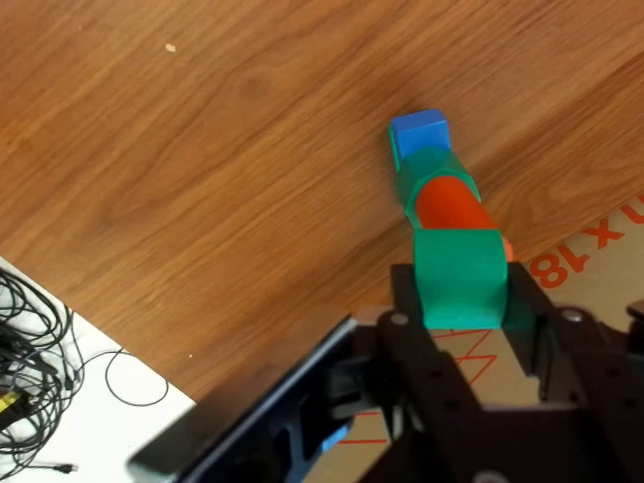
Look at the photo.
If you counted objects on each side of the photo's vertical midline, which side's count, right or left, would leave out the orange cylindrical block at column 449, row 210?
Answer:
left
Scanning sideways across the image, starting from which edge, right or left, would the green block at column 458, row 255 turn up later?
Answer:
left
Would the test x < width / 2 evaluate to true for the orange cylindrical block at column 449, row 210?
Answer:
no
